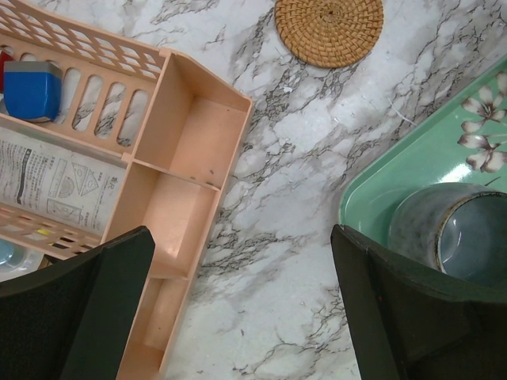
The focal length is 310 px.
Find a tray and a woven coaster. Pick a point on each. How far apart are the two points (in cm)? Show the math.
Tray: at (446, 150), depth ≈ 30.1 cm
Woven coaster: at (329, 33), depth ≈ 30.6 cm
Difference across the image ≈ 16.2 cm
Depth difference = 30.6 - 30.1 = 0.5 cm
Total distance = √(difference across the image² + depth difference²) = √(16.2² + 0.5²) = 16.2 cm
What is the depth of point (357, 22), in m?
0.31
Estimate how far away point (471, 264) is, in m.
0.27
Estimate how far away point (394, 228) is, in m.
0.26
